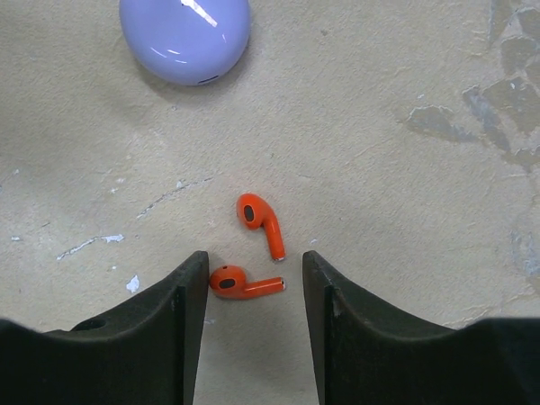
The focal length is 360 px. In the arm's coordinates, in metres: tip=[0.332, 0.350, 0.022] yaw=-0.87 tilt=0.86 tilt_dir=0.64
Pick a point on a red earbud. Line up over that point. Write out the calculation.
Red earbud: pixel (255, 211)
Where the gripper would land: (254, 255)
Error right in the picture ≈ 0.000 m
Error up in the picture ≈ 0.020 m
Picture right, in the arm's axes = (cos(yaw), sin(yaw)) = (cos(-0.87), sin(-0.87)) = (0.645, -0.764)
Picture up, in the arm's axes = (-sin(yaw), cos(yaw)) = (0.764, 0.645)
Move = error right · picture right + error up · picture up = 0.000 · (0.645, -0.764) + 0.020 · (0.764, 0.645) = (0.015, 0.013) m
Goal = tip + move = (0.332, 0.350) + (0.015, 0.013) = (0.347, 0.363) m
Length of the move = √(0.015² + 0.013²) = 0.01985 m
Lined up to begin with (within 0.02 m)? 0.01985 < 0.02, so yes
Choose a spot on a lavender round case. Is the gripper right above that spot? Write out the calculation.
Lavender round case: pixel (189, 42)
Where the gripper would land: (254, 255)
Error right in the picture ≈ -0.024 m
Error up in the picture ≈ 0.082 m
Picture right, in the arm's axes = (cos(yaw), sin(yaw)) = (cos(-0.87), sin(-0.87)) = (0.645, -0.764)
Picture up, in the arm's axes = (-sin(yaw), cos(yaw)) = (0.764, 0.645)
Move = error right · picture right + error up · picture up = -0.024 · (0.645, -0.764) + 0.082 · (0.764, 0.645) = (0.047, 0.071) m
Goal = tip + move = (0.332, 0.350) + (0.047, 0.071) = (0.379, 0.421) m
Length of the move = √(0.047² + 0.071²) = 0.085 m
Lined up (within 0.02 m)? 0.085 ≥ 0.02, so no
